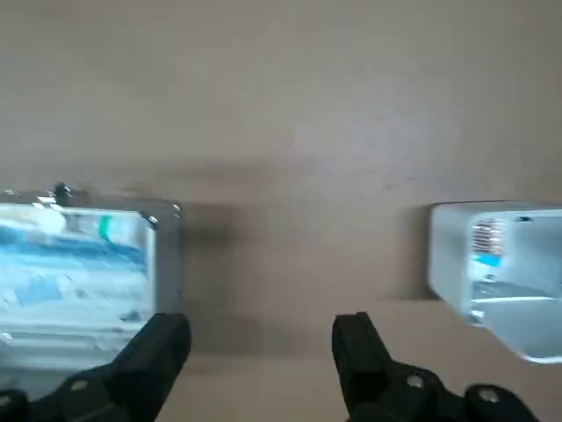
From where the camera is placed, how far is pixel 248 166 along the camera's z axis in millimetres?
502

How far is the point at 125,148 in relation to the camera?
0.49 m

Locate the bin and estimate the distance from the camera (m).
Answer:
(495, 273), 0.532 m

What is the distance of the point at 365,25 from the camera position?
1.553ft

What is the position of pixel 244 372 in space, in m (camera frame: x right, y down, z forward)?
(-0.064, 0.259, 0.557)

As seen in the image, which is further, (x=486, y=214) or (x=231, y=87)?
(x=231, y=87)

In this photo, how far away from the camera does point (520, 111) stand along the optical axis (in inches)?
19.67

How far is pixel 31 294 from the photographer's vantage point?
40.9cm

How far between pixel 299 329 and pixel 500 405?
48.5 cm

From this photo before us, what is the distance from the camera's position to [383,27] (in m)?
0.47

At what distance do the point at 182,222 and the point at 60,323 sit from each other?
0.651 feet

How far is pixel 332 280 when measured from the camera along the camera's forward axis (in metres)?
0.54

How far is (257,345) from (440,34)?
54.3cm

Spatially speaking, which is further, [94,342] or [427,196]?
[427,196]

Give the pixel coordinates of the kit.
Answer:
(84,263)

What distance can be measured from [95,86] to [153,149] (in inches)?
4.60

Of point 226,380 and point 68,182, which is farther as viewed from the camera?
point 226,380

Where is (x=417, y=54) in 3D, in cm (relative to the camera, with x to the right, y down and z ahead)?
(19.1, -22.8, 48.2)

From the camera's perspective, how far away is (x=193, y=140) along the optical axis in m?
0.49
